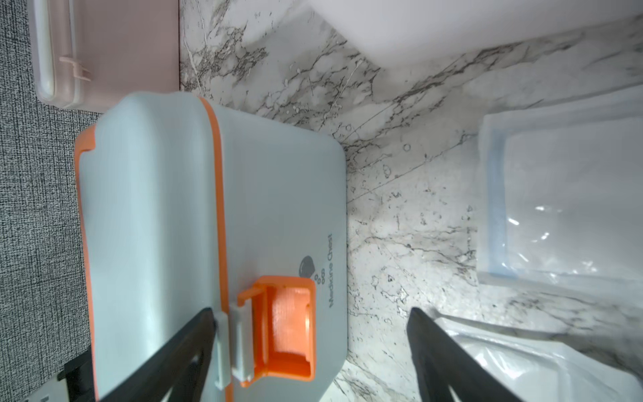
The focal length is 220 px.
(1) Suppose you drive the end effector forward by 3 cm. Would you still come up short of the orange latch? (yes/no)
Solution: no
(2) how much left or right till im lined up with the orange latch
Solution: left: 1.5 cm
